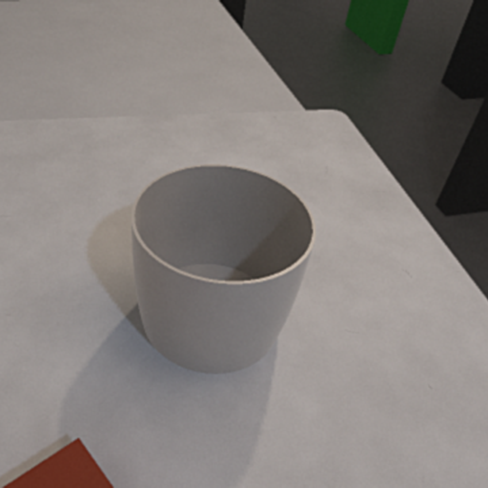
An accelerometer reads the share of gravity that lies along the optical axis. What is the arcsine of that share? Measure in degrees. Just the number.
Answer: 42
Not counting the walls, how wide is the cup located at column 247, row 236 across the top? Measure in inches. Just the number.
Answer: 3.7
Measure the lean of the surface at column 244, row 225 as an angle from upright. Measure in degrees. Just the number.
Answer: 4
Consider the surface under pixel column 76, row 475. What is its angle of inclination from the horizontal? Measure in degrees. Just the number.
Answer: 0
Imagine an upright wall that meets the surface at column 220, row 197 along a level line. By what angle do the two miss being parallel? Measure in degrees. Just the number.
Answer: 1
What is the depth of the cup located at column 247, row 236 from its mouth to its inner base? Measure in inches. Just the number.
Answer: 3.0
